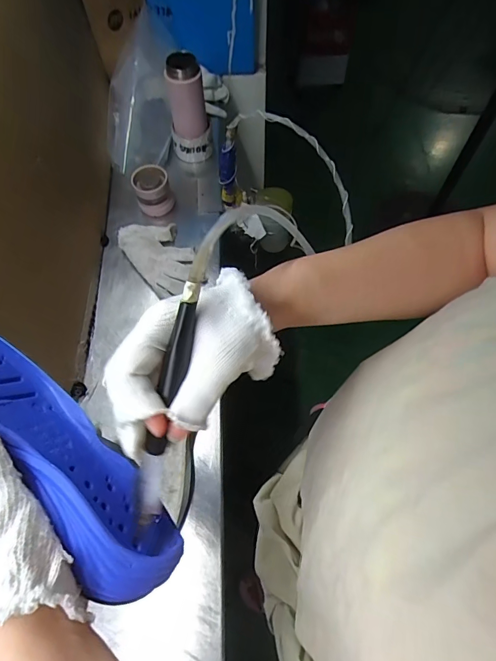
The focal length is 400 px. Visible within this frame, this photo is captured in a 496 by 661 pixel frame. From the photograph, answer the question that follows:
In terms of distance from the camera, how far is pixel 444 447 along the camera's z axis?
0.634 ft

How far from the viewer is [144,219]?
2.521 feet

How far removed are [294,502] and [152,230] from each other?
0.530 metres

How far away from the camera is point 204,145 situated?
2.617 feet

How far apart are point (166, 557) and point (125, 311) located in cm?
50.3

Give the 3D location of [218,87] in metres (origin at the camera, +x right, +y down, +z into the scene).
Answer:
(-0.068, -0.558, 0.914)

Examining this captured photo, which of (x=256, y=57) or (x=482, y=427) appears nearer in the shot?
(x=482, y=427)

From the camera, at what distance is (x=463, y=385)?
0.658 feet

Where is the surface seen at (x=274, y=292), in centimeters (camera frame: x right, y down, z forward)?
(1.7, -2.5, 26.1)

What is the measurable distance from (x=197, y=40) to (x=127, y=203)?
1.470 ft

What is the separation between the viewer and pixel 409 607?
0.167m

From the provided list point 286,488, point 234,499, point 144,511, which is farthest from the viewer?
point 234,499

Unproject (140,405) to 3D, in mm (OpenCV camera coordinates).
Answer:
(-63, 44, 231)

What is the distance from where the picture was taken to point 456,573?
158mm

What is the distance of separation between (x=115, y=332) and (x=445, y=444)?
57.8 cm

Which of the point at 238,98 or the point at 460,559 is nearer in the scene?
the point at 460,559

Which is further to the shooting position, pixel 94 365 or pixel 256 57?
pixel 256 57

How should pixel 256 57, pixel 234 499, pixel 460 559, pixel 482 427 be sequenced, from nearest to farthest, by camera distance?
pixel 460 559
pixel 482 427
pixel 256 57
pixel 234 499

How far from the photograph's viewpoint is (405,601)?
0.170 metres

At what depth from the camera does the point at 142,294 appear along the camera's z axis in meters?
0.701

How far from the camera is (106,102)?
0.795 meters

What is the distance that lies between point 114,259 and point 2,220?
19.3 cm

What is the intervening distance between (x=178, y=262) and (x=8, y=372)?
17.44 inches
